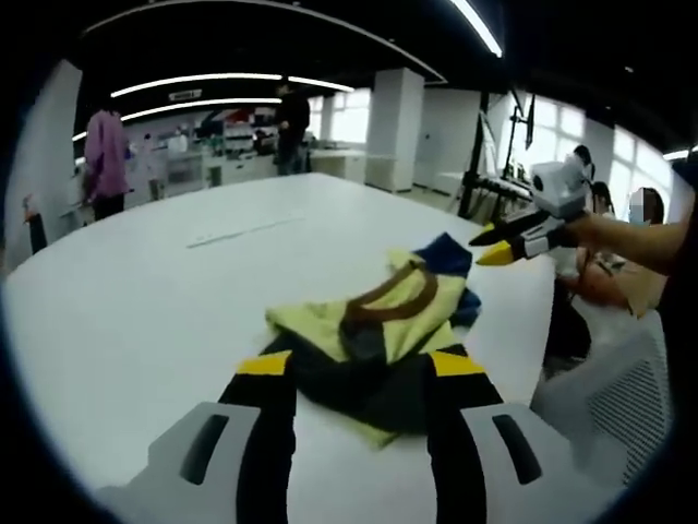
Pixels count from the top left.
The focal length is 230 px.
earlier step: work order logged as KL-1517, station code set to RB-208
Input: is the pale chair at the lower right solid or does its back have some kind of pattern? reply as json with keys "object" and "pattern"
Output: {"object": "chair", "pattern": "perforated mesh-like grid"}
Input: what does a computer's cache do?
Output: keeps often-used data quick to reach
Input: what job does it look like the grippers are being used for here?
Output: handling or folding a garment
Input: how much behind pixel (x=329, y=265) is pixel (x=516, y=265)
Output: 6.2 centimetres, approximately.
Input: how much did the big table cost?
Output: can't tell from a photo
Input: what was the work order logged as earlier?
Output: the work order was logged as KL-1517.
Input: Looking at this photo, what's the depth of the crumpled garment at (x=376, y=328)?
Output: Estimated at 23.8 centimetres.
